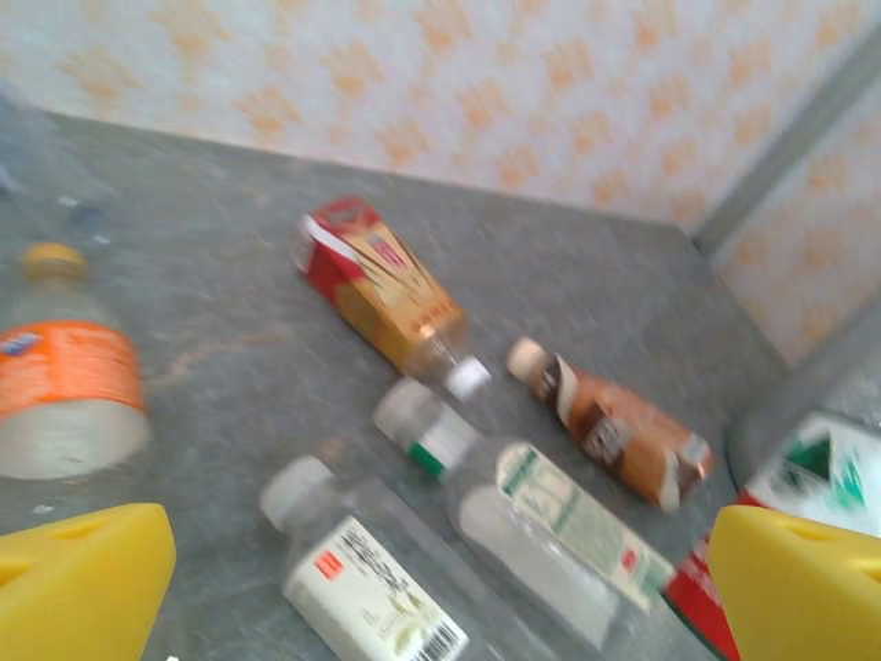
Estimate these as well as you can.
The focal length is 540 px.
Which side of the brown bottle at (613, 420) do I put my fingers on to slide it closer to the gripper, left or right, in the camera view? right
In 'from the camera, the white-green labelled bottle at (537, 510) is on the ___ of the white-labelled bottle at (365, 585)', which option is incorrect, left or right? left
If the arm must approach the white-labelled bottle at (365, 585) from the side without crossing over the brown bottle at (613, 420) in the image, should it come from the right or left? left
Dragging both straight at the camera, does the brown bottle at (613, 420) reach it before the orange-labelled bottle at (69, 393)? no
If one arm comes in from the left edge of the photo and another from the right, which arm is farther from the orange-labelled bottle at (69, 393), right or left? right
